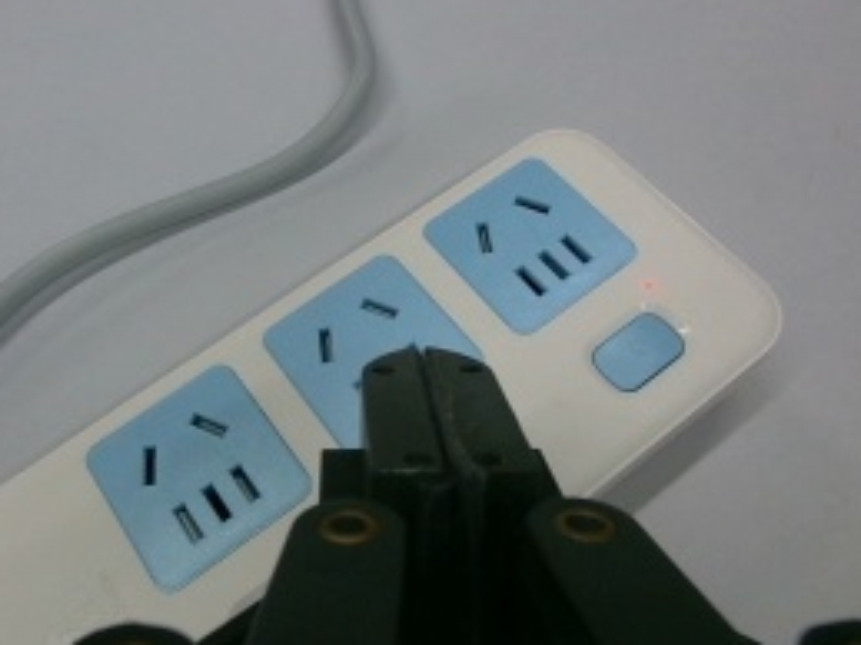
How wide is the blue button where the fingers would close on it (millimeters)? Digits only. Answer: 11
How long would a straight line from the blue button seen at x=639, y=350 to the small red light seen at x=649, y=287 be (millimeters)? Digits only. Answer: 15
